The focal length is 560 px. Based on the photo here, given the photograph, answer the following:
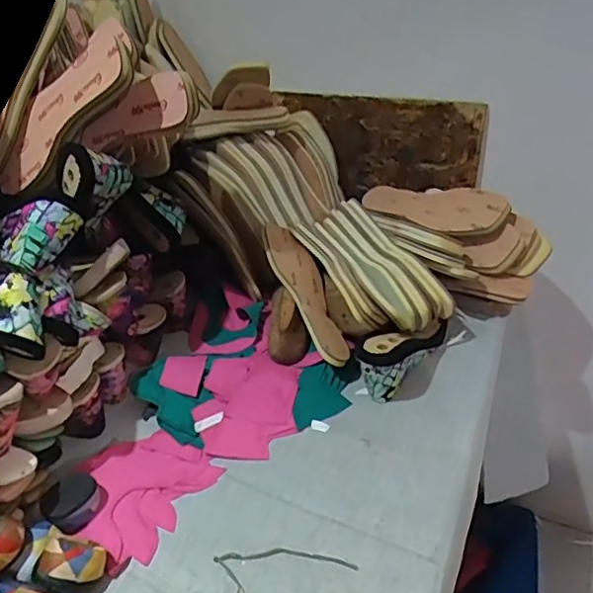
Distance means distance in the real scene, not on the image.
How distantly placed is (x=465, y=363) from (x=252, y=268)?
347 mm

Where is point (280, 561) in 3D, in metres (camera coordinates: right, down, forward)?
(-0.017, 0.275, 0.584)

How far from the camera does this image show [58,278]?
2.114 feet

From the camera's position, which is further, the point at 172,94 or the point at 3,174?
the point at 3,174

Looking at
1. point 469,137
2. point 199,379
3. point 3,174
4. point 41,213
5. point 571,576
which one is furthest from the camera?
point 571,576

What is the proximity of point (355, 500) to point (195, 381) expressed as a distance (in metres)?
0.26

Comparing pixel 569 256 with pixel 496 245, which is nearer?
pixel 496 245

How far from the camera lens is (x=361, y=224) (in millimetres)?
852

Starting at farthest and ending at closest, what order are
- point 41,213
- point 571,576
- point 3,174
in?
point 571,576
point 3,174
point 41,213

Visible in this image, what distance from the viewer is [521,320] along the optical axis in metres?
1.04

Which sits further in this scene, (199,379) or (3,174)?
(199,379)

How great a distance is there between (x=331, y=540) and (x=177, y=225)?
0.46 meters

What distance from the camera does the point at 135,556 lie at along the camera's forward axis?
23.54 inches

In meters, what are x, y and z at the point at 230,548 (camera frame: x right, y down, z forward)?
(-0.070, 0.268, 0.599)

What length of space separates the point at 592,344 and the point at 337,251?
1.862ft

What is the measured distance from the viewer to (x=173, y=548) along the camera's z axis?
605mm

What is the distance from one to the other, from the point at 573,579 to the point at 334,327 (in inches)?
38.09

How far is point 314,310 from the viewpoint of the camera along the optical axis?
78.7 cm

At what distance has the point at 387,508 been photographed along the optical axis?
62.2cm

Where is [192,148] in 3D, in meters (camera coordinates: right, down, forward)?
(-0.160, -0.226, 0.861)

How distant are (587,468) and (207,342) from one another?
0.92 m

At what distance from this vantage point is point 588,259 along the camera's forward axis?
882mm

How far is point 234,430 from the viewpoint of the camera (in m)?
0.71
